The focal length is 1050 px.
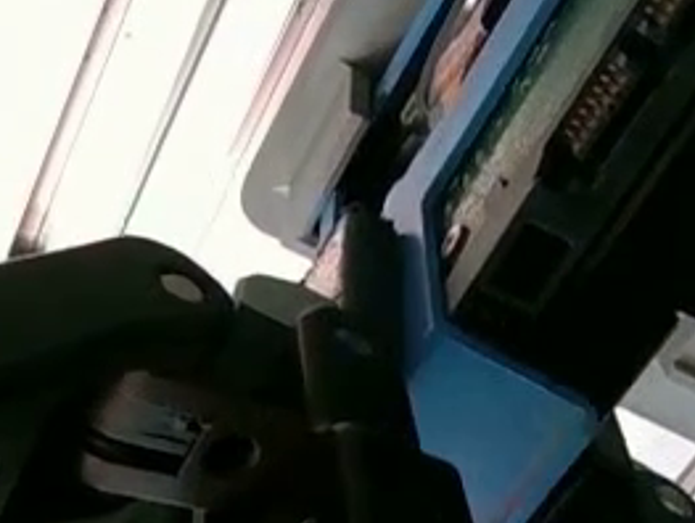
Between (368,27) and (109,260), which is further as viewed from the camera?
(368,27)

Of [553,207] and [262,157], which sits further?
[262,157]

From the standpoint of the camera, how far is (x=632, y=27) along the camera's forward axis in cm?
10.6

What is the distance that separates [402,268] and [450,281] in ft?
0.058

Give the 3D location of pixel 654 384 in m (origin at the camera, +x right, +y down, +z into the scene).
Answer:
(0.083, 0.033, 0.281)

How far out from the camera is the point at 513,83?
5.44 inches

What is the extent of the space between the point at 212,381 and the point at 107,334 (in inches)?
0.54

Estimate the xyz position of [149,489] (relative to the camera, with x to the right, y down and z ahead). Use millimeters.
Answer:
(-21, 24, 109)

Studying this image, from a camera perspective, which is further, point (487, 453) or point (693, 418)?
point (693, 418)

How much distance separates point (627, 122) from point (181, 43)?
16.8cm

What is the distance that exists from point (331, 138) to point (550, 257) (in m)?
0.141

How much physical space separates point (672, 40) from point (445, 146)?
0.169 ft

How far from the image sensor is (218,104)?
0.857ft

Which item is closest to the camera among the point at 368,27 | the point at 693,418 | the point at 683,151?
the point at 683,151

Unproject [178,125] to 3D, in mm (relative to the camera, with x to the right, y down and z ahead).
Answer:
(-41, -33, 263)

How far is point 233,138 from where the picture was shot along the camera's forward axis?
0.265 m

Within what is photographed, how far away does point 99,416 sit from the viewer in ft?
0.339

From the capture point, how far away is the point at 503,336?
0.116 metres

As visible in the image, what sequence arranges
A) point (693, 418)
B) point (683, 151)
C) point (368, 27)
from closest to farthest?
1. point (683, 151)
2. point (368, 27)
3. point (693, 418)

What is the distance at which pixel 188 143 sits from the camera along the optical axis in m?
0.265

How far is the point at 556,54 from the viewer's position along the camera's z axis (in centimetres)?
12.5

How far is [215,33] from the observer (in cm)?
25.5
